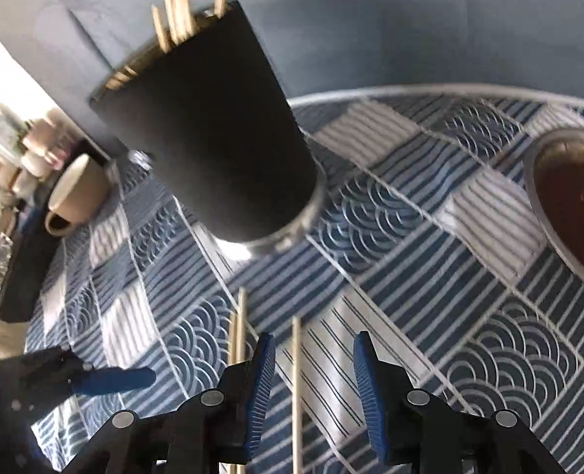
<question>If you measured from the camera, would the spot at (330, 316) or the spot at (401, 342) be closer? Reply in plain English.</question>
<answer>Looks like the spot at (401, 342).</answer>
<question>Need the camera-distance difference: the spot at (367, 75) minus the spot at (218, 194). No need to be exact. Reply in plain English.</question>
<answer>9 centimetres.</answer>
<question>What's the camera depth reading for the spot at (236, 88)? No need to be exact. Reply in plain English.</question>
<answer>14 centimetres.</answer>
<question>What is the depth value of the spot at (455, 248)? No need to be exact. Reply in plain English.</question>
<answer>It's about 18 centimetres away.</answer>
